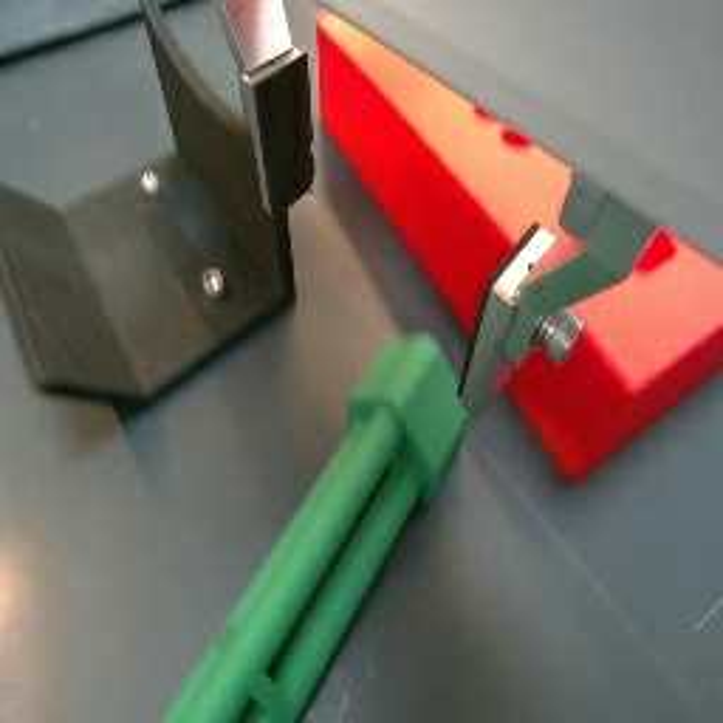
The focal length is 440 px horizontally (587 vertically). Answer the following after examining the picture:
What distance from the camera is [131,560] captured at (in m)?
0.158

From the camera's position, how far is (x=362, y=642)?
0.480 feet

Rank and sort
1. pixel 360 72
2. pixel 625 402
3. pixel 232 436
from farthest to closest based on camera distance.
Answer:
1. pixel 360 72
2. pixel 232 436
3. pixel 625 402

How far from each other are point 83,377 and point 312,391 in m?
0.089

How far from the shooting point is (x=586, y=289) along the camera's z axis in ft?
0.315

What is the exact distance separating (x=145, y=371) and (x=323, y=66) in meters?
0.173

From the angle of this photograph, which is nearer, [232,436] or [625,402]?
[625,402]

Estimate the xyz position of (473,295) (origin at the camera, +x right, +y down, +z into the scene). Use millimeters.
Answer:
(53, -22, 195)

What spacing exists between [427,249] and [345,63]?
0.093m

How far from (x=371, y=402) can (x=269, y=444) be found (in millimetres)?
51

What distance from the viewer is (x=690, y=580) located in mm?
156

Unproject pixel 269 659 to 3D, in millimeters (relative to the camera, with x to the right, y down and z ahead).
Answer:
(-23, 61, 120)

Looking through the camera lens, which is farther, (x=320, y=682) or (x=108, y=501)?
(x=108, y=501)

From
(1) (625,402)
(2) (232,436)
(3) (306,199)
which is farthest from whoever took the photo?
(3) (306,199)

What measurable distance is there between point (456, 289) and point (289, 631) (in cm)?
13.3

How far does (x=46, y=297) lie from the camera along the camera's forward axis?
0.592 feet

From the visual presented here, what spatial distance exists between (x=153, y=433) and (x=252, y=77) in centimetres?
11.2

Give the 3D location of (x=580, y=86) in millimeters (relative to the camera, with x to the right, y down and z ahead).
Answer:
(32, -29, 62)

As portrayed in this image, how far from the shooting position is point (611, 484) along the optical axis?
0.173 metres

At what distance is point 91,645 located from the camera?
145mm

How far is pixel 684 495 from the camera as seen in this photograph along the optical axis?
17.1 centimetres

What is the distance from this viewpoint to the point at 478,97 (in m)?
0.074
